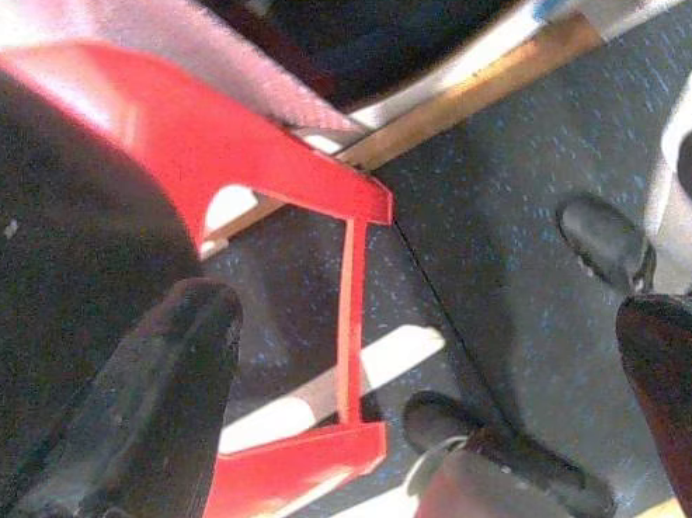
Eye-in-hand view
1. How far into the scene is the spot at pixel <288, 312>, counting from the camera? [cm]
65.8 cm
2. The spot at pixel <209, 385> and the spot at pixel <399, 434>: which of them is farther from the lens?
the spot at pixel <399, 434>
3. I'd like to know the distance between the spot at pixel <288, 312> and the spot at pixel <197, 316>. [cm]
58.0 cm
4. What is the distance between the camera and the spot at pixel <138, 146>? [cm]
27.8 cm
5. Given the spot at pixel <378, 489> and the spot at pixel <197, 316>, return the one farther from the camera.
the spot at pixel <378, 489>
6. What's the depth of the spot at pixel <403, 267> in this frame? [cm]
64.6 cm
